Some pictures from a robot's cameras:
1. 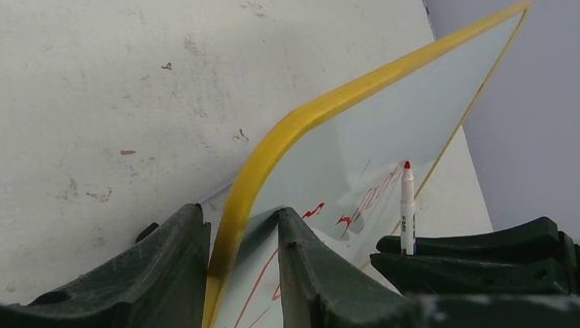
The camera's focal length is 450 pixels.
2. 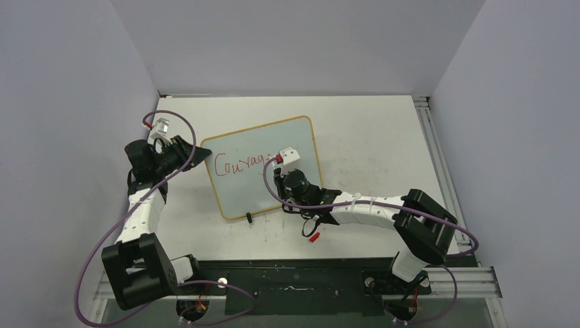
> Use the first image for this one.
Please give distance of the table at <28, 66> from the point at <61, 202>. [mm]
Around 98 millimeters
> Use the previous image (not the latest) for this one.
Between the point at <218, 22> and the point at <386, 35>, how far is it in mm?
Around 371 millimeters
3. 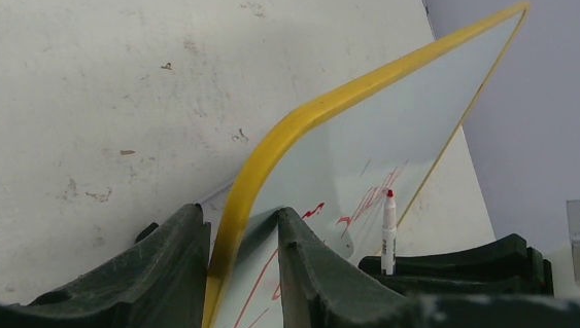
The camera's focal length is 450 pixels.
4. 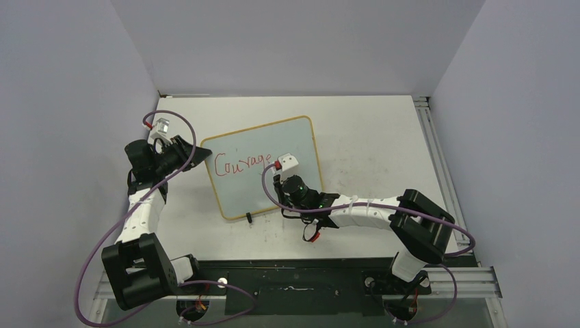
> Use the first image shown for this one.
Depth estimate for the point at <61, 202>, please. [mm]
Around 287 millimeters
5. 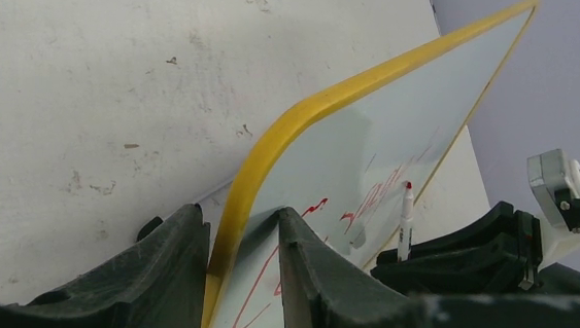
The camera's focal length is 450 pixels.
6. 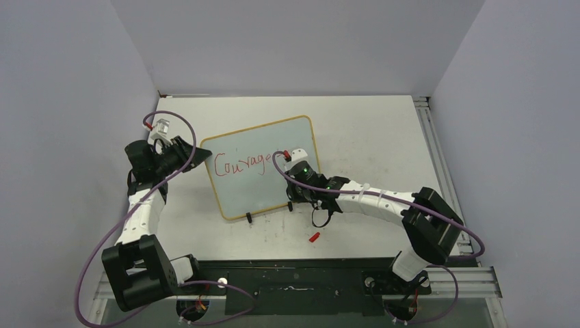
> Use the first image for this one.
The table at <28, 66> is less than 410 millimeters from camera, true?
Yep
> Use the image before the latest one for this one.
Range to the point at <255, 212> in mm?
Around 129 millimeters
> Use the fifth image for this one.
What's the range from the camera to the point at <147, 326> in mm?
Around 68 millimeters
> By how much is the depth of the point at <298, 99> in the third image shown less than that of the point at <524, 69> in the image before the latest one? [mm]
371 millimeters
